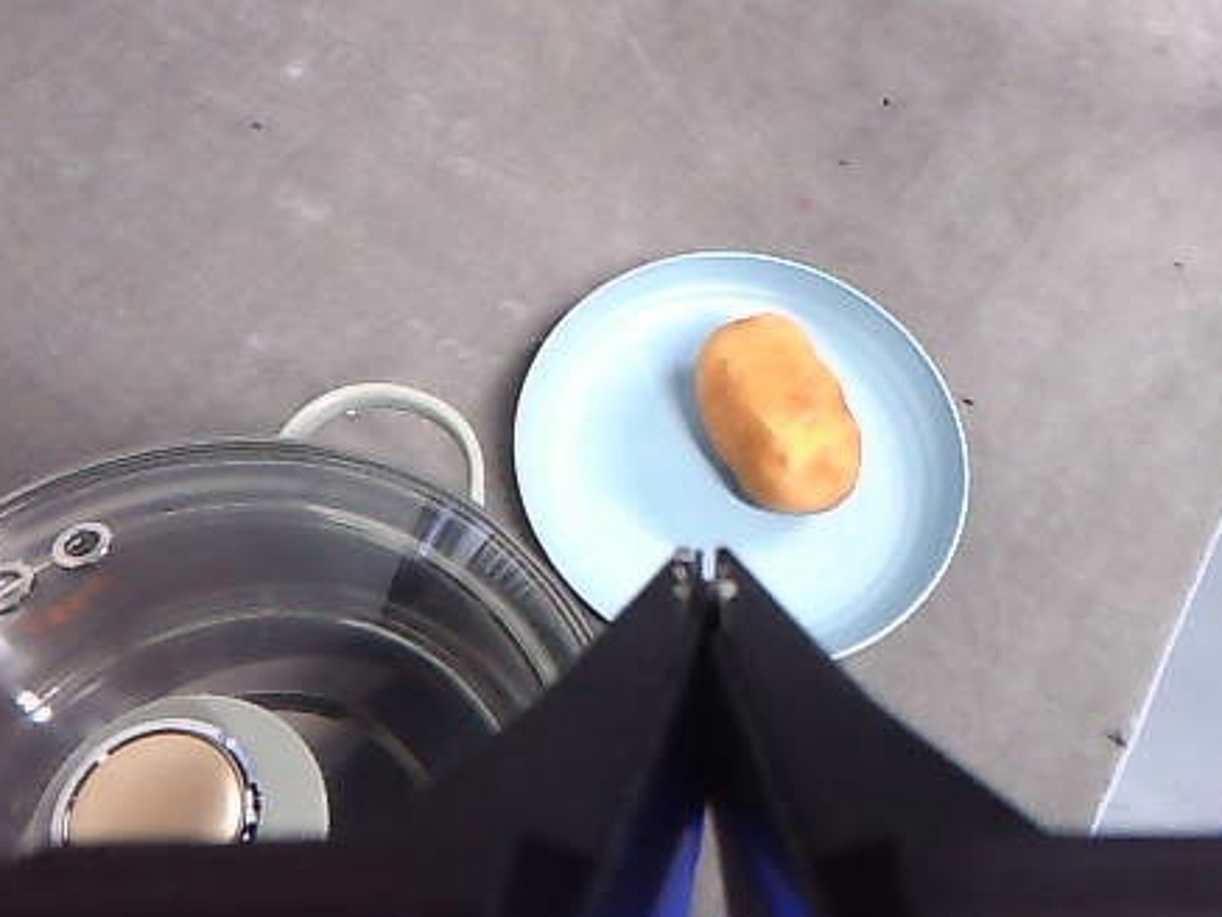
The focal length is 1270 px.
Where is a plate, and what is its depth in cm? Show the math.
Position in the image: (622, 485)
Endpoints: (518, 407), (967, 484)
Apparent size = √((967 − 518)² + (484 − 407)²) = 456 px
Actual size ≈ 20.0 cm
Distance from the camera = focal length × actual size / apparent size = 1270 × 20.0 / 456 = 55.7 cm
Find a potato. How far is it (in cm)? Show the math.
Position in the image: (784, 431)
Endpoints: (736, 323), (818, 510)
Apparent size = √((818 − 736)² + (510 − 323)²) = 204 px
Actual size ≈ 8.8 cm
Distance from the camera = focal length × actual size / apparent size = 1270 × 8.8 / 204 = 54.8 cm
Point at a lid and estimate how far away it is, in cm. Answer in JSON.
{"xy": [239, 638], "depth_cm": 42.7}
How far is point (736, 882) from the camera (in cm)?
10.3
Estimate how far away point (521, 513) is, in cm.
53.9
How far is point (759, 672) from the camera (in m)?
0.10
